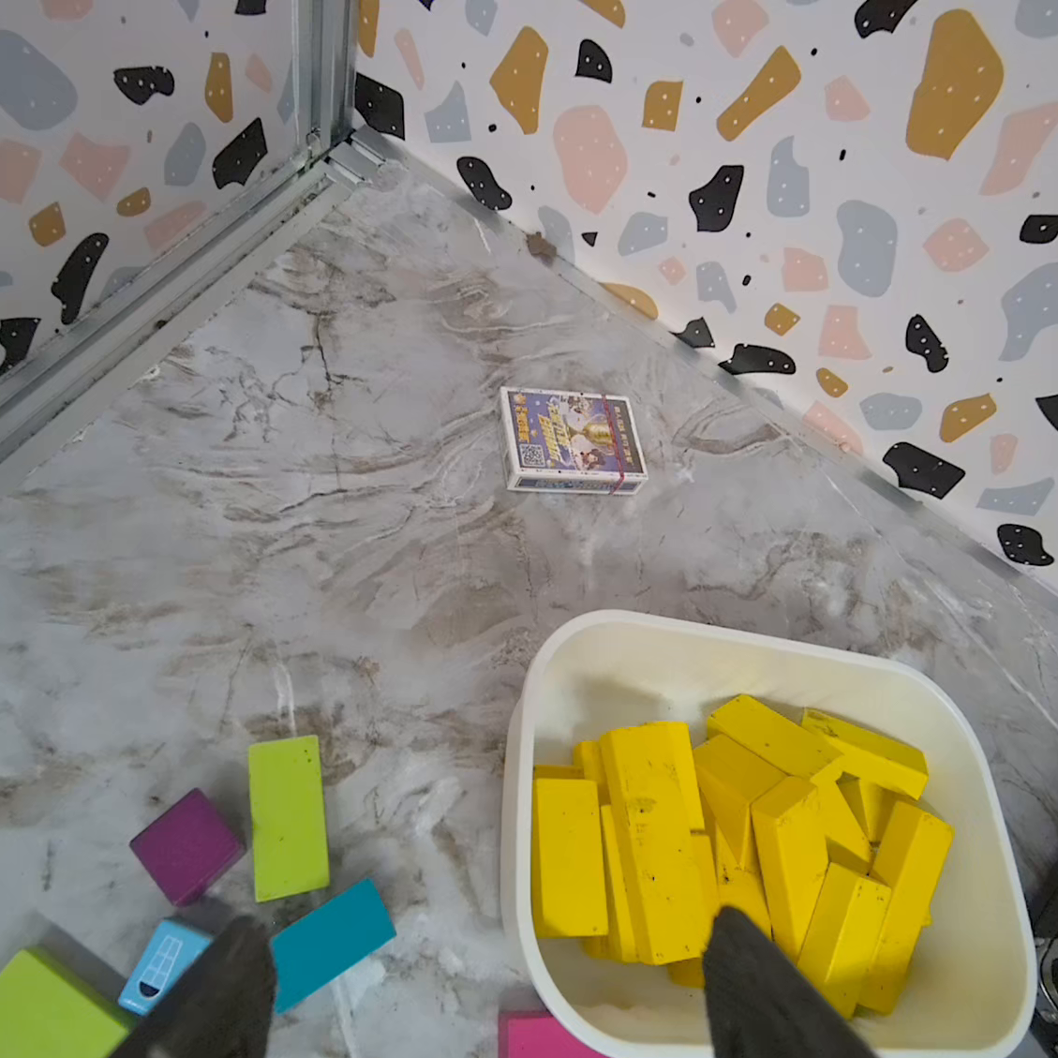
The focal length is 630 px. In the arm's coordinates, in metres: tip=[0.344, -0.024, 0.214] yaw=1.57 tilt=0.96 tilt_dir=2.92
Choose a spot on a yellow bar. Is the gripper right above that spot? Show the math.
Yellow bar: pixel (854, 900)
Going straight down, the gripper lands at: (360, 928)
Gap right in the image ≈ 0.213 m
Gap up in the image ≈ 0.010 m
Image right, in the arm's axes = (cos(yaw), sin(yaw)) = (cos(1.57), sin(1.57)) = (0.001, 1.000)
Image up, in the arm's axes = (-sin(yaw), cos(yaw)) = (-1.000, 0.001)
Move = gap right × image right + gap up × image up = 0.213 × (0.001, 1.000) + 0.010 × (-1.000, 0.001) = (-0.010, 0.213) m
Goal = tip + move = (0.344, -0.024) + (-0.010, 0.213) = (0.334, 0.189) m
Length of the move = √((-0.010)² + 0.213²) = 0.213 m
Lined up (within 0.02 m)? 0.213 ≥ 0.02, so no
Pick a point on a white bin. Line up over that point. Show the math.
White bin: pixel (623, 669)
Going straight down, the gripper lands at: (360, 928)
Gap right in the image ≈ 0.122 m
Gap up in the image ≈ 0.110 m
Image right, in the arm's axes = (cos(yaw), sin(yaw)) = (cos(1.57), sin(1.57)) = (0.001, 1.000)
Image up, in the arm's axes = (-sin(yaw), cos(yaw)) = (-1.000, 0.001)
Move = gap right × image right + gap up × image up = 0.122 × (0.001, 1.000) + 0.110 × (-1.000, 0.001) = (-0.110, 0.122) m
Goal = tip + move = (0.344, -0.024) + (-0.110, 0.122) = (0.234, 0.098) m
Length of the move = √((-0.110)² + 0.122²) = 0.164 m
Lined up already (within 0.02 m)? 0.164 ≥ 0.02, so no
